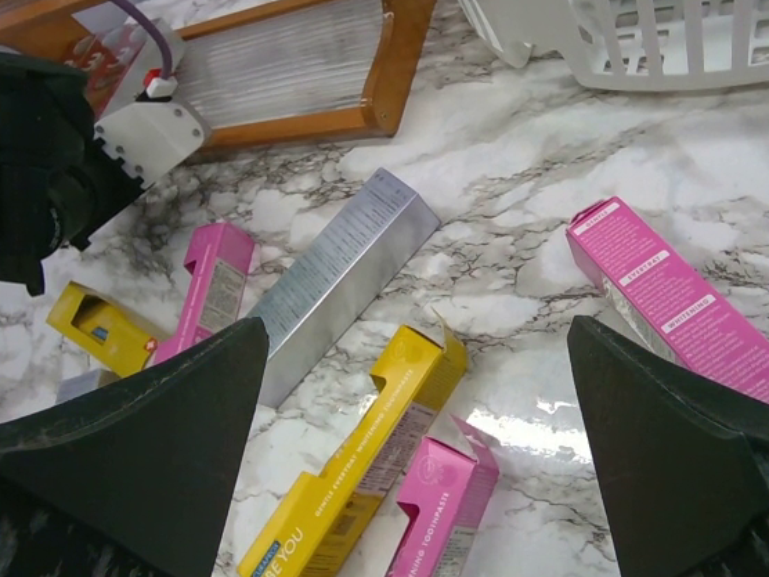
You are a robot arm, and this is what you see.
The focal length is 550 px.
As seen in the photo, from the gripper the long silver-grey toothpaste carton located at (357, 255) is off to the left.
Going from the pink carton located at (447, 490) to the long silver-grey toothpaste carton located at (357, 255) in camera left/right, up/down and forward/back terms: 5 centimeters to the left, 11 centimeters up and 9 centimeters forward.
